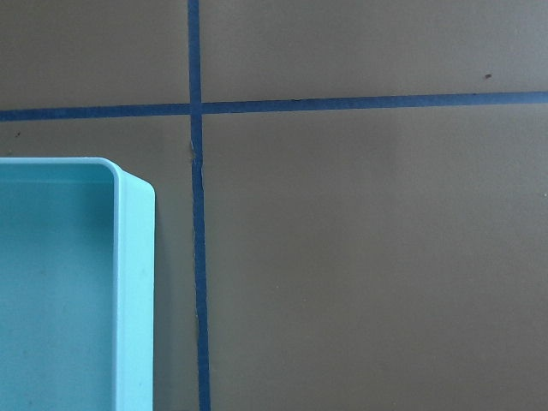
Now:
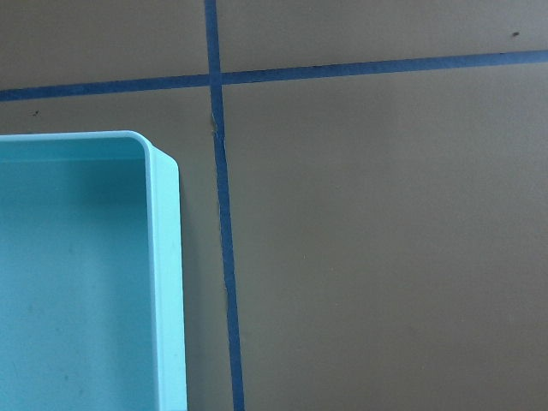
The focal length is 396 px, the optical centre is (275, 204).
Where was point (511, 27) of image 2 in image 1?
[484, 70]
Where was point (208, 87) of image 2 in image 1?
[188, 116]
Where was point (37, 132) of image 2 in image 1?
[17, 153]
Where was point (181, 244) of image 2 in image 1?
[154, 269]
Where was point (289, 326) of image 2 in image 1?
[260, 357]
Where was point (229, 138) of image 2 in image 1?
[207, 166]
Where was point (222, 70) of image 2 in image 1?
[202, 100]
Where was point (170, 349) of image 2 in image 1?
[134, 378]
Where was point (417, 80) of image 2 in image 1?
[392, 116]
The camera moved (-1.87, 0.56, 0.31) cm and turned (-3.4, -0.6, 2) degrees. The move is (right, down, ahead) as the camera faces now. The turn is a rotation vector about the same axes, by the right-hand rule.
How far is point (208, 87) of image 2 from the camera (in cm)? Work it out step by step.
Match in image 1: (188, 116)
Lens distortion: small
With the camera's turn undone = (188, 116) rotated by (3.4, 0.6, -2) degrees = (188, 94)
Shift in x = 188 - 208 = -20 px
Pixels from centre = 188 - 275 = -87 px
Depth = (focal length * move right - pixels from centre * move ahead) / shift = (396 * (-1.87) - (-87) * 0.31) / (-20) = (-740.52 - (-26.97)) / (-20) = -713.55 / (-20) = 35.7 cm
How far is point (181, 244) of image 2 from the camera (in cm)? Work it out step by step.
Match in image 1: (154, 269)
Lens distortion: small
With the camera's turn undone = (154, 269) rotated by (3.4, 0.6, -2) degrees = (161, 249)
Shift in x = 161 - 181 = -20 px
Pixels from centre = 161 - 275 = -114 px
Depth = (focal length * move right - pixels from centre * move ahead) / shift = (396 * (-1.87) - (-114) * 0.31) / (-20) = (-740.52 - (-35.34)) / (-20) = -705.18 / (-20) = 35.3 cm
